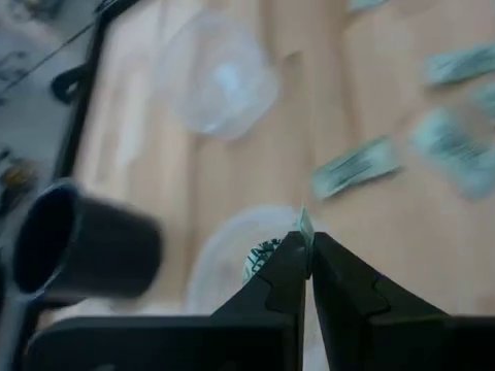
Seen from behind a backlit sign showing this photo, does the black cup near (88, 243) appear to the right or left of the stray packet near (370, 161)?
right
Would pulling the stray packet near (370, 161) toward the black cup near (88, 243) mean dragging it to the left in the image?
yes
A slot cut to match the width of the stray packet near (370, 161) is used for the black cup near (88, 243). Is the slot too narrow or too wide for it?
too narrow
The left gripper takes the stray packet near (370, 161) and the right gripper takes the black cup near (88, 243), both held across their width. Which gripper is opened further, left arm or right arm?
right arm
